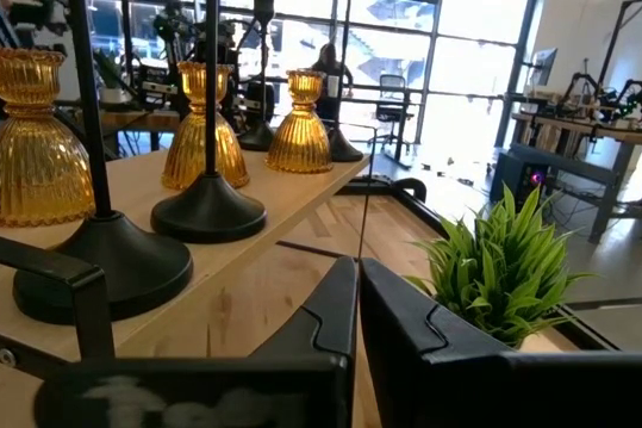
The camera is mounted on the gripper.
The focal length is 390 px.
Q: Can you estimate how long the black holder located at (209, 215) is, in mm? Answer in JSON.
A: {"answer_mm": 65}
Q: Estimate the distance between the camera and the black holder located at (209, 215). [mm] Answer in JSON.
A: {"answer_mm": 220}
